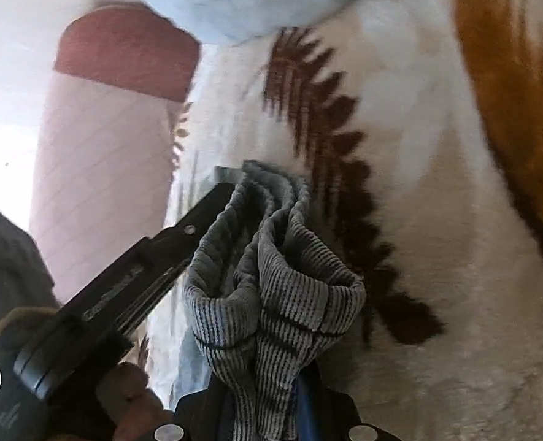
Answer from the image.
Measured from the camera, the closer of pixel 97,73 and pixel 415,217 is pixel 415,217.
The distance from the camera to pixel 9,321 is 14 centimetres.
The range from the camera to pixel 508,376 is 9 centimetres.
